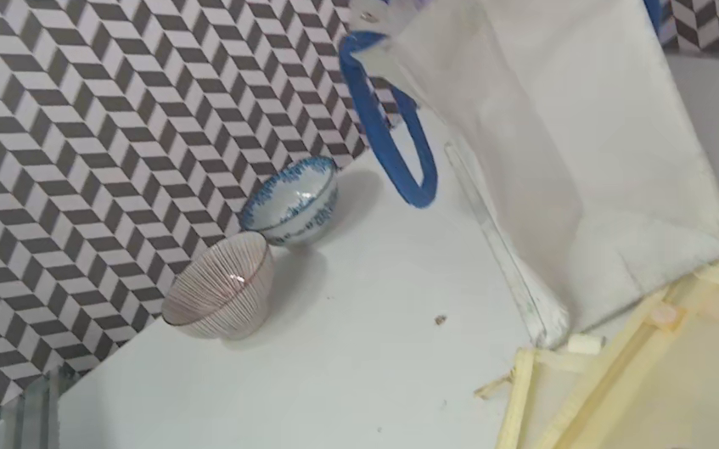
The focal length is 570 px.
Give the depth of the surface at (x=517, y=327) relative to the camera.
41.6 cm.
please estimate depth for the surface at (x=509, y=339)
41.2 cm.
farther from camera: the surface at (x=45, y=172) or the surface at (x=595, y=311)?
The surface at (x=45, y=172).
Distance from camera: which is greater, the surface at (x=601, y=365) or the surface at (x=123, y=360)?
The surface at (x=123, y=360).
Less than 18 cm from the camera: is that where the surface at (x=268, y=439) is?
Nope.
